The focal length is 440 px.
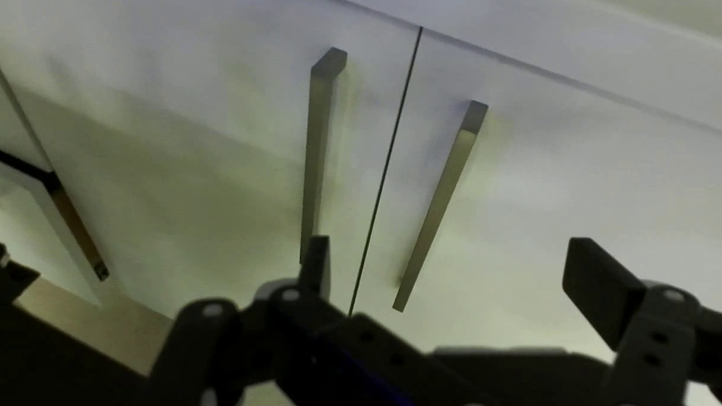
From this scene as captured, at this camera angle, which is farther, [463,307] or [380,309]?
[380,309]

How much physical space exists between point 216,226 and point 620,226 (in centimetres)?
44.5

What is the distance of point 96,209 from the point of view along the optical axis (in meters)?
0.682

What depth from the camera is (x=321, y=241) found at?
15.2 cm

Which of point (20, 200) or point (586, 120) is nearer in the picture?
point (586, 120)

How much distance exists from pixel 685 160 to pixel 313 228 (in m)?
0.293

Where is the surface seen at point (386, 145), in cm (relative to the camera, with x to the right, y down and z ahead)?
(2.0, -4.5, 34.2)

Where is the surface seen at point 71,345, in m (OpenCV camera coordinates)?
(-0.122, 0.060, 0.186)

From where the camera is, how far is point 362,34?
28.9 centimetres

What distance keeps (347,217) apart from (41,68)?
37.2cm

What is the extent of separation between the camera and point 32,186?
65.1 centimetres

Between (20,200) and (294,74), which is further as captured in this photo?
(20,200)

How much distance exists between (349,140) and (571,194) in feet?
0.560

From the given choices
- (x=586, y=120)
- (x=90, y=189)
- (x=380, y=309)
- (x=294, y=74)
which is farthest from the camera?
(x=90, y=189)

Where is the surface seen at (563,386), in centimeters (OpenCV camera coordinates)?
(4.0, 3.6, 8.6)

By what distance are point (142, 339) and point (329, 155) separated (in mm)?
795

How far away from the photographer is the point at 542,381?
87mm

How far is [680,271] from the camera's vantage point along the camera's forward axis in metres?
0.312

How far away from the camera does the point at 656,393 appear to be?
7.3cm

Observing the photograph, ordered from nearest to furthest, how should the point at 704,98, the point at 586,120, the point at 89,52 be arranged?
1. the point at 704,98
2. the point at 586,120
3. the point at 89,52

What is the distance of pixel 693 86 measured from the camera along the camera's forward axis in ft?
0.711

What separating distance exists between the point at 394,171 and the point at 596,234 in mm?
157

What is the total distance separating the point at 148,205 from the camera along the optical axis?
59.4cm
